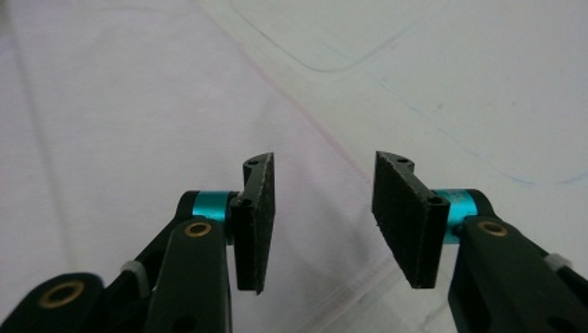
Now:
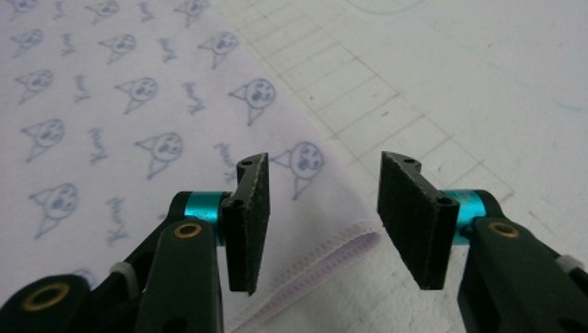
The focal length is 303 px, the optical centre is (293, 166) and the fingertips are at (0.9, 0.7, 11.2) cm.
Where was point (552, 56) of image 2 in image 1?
[505, 117]
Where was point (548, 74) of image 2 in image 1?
[500, 140]
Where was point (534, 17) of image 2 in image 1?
[487, 70]
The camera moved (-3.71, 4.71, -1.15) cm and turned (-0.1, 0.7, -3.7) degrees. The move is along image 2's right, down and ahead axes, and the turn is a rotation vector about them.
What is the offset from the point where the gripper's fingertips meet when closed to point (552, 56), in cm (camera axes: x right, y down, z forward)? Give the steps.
Match in image 1: (505, 117)
Lens distortion: small
Without the rotation = (505, 117) rotated by (0.1, -0.7, 3.7) degrees = (502, 130)
Parallax in y = 130 - 56 = 74 px
Pixels from centre = 130 - 166 = -36 px
Depth = (focal length * move down - pixels from centre * move ahead) / parallax = (303 * 4.71 - (-36) * (-1.15)) / 74 = (1427.13 - 41.4) / 74 = 1385.73 / 74 = 18.7 cm
Right of the camera ≈ 16.2 cm
Down from the camera ≈ -6.9 cm
Offset = (right, down, depth) - fingertips = (16.2, -6.9, 18.7) - (0.9, 0.7, 11.2) = (15.3, -7.6, 7.5) cm
Would closing now pinch that exact spot? no
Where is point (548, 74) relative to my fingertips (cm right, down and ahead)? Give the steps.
Match in image 1: (500, 140)
Lens distortion: small
Without the rotation = (500, 140) rotated by (0.1, -0.7, 3.7) degrees = (496, 153)
Parallax in y = 153 - 74 = 79 px
Pixels from centre = 153 - 166 = -13 px
Depth = (focal length * move down - pixels from centre * move ahead) / parallax = (303 * 4.71 - (-13) * (-1.15)) / 79 = (1427.13 - 14.95) / 79 = 1412.18 / 79 = 17.9 cm
Right of the camera ≈ 15.2 cm
Down from the camera ≈ -5.5 cm
Offset = (right, down, depth) - fingertips = (15.2, -5.5, 17.9) - (0.9, 0.7, 11.2) = (14.3, -6.2, 6.7) cm
Would closing now pinch that exact spot? no
